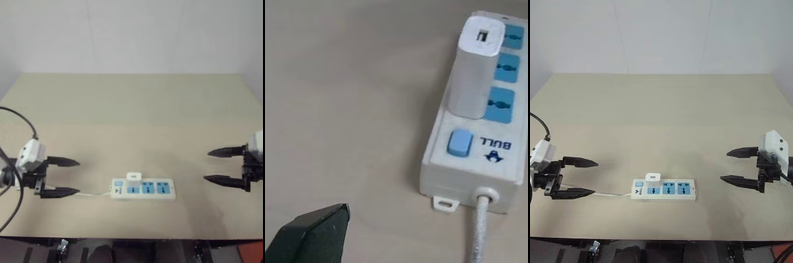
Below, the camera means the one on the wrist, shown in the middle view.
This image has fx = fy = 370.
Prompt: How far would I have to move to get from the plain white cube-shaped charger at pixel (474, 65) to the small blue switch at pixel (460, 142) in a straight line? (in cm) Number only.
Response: 4.2

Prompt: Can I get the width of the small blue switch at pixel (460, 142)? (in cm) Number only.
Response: 1.3

